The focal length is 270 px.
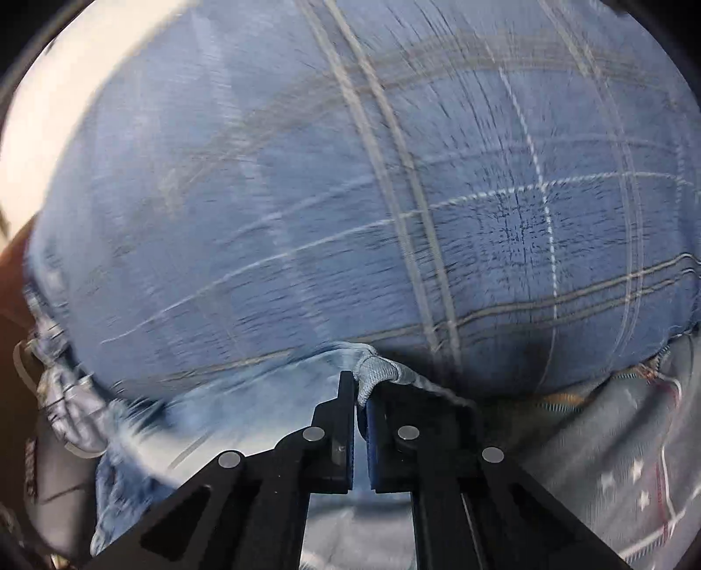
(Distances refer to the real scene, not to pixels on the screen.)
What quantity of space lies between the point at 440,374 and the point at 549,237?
0.116 m

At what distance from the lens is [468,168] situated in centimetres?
11.1

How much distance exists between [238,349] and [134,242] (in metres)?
0.137

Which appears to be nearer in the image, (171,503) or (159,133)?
(171,503)

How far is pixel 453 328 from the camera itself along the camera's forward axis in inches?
6.22

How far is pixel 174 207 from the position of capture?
151 mm

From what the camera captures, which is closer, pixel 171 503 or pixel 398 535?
pixel 171 503

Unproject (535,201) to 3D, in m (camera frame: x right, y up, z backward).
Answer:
(0.096, 0.057, -0.110)

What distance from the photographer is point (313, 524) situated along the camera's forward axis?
17.7 cm

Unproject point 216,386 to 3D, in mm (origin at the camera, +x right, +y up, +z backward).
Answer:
(-134, -77, -238)

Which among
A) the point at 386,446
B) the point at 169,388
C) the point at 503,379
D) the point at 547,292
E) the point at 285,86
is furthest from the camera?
the point at 169,388

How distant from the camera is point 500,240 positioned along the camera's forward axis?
12.3cm

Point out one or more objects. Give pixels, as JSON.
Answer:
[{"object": "grey star-print sheet", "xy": [614, 461]}]

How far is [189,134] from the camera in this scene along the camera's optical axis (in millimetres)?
124

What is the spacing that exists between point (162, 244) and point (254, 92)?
13.2 centimetres

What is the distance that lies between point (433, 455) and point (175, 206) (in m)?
0.203

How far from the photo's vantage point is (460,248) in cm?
13.1

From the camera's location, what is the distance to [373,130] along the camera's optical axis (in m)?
0.111
